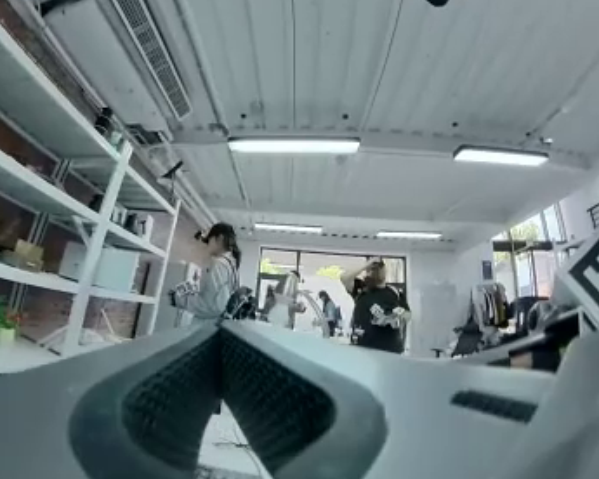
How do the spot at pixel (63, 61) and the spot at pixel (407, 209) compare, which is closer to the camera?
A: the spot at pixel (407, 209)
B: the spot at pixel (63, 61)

B

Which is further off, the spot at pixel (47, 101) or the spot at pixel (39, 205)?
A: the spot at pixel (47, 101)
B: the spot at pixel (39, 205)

B

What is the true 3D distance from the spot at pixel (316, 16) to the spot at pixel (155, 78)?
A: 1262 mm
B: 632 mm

A

